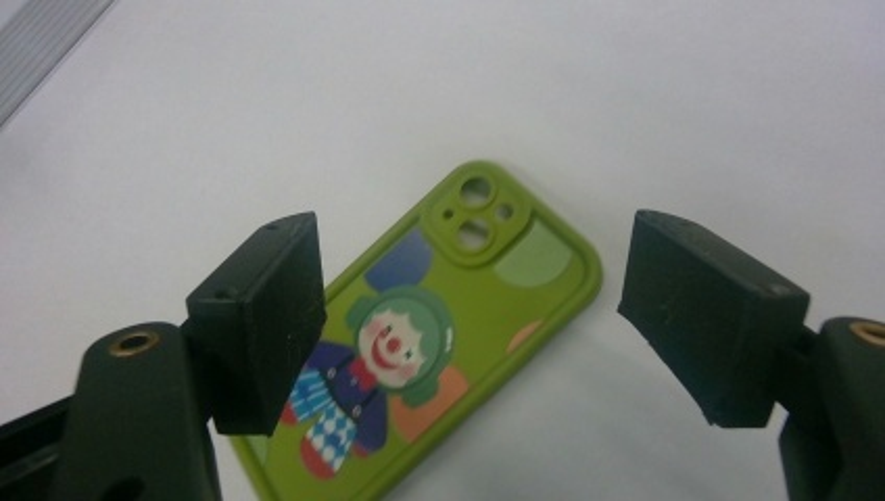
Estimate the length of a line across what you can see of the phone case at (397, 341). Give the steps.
Real span ≈ 7.4 cm
Opposite edges: (339, 279), (466, 414)
Apparent span = sqrt((466 - 339)^2 + (414 - 279)^2) = 185 px
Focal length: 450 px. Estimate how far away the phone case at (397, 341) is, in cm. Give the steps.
Depth = focal length * real span / apparent span = 450 * 7.4 / 185 = 18.0 cm
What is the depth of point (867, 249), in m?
0.14
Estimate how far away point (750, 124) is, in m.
0.16
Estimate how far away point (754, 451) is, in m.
0.13
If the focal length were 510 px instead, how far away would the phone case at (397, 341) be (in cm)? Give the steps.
Depth = focal length * real span / apparent span = 510 * 7.4 / 185 = 20.4 cm
